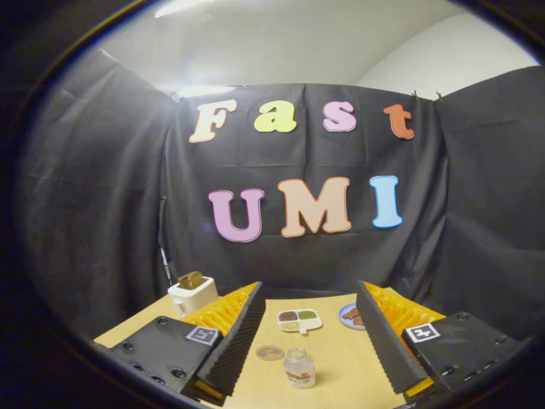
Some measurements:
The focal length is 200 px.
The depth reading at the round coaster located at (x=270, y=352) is 44.1cm.
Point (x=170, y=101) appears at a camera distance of 112.6cm.
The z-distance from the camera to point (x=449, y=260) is 71.3cm.
